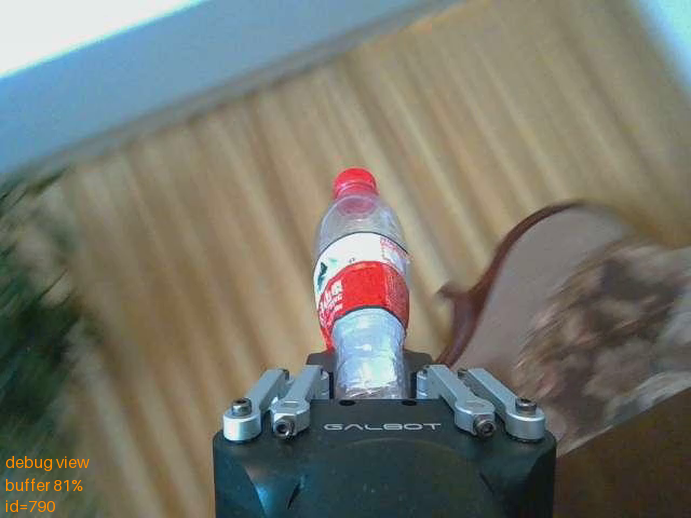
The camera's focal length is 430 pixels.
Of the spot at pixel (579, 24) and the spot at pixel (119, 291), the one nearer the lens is the spot at pixel (119, 291).
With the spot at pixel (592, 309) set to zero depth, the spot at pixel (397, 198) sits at 0.82 meters.
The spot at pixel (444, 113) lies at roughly 2.33 meters from the camera.
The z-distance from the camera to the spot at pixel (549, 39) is 2.42 meters.
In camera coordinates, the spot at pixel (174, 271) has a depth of 2.12 meters.
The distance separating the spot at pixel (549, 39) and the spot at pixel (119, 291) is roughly 2.71 meters.
